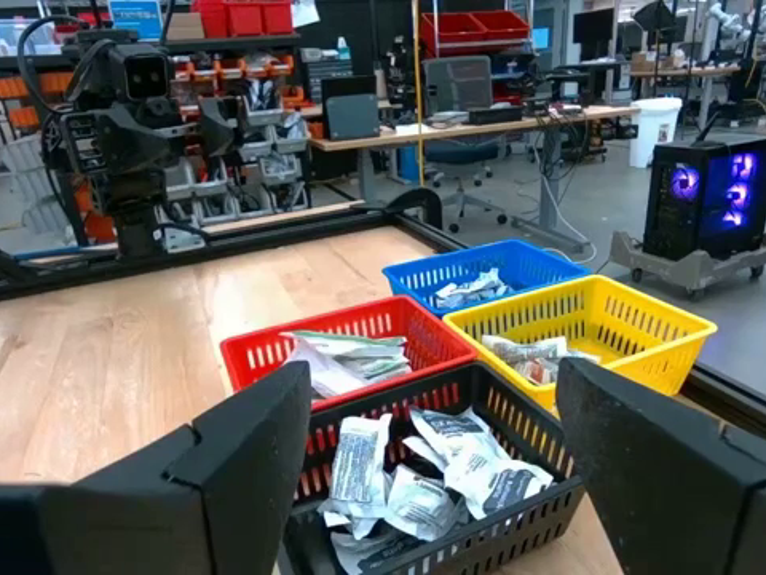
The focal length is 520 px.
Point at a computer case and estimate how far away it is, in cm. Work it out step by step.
Pixel: (710, 184)
Endpoints: (711, 142), (711, 256)
Size in pixels = 256 - 142 = 114 px
Actual size ≈ 50.0 cm
Distance from the camera = focal length × actual size / size in pixels = 520 × 50.0 / 114 = 228.1 cm
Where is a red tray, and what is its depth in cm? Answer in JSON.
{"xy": [385, 318], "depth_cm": 42.1}
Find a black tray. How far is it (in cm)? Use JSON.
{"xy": [495, 540], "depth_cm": 24.0}
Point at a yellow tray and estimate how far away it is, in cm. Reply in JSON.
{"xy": [643, 336], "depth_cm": 38.8}
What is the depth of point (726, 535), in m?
0.061
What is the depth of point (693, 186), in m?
2.153
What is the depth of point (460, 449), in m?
0.285
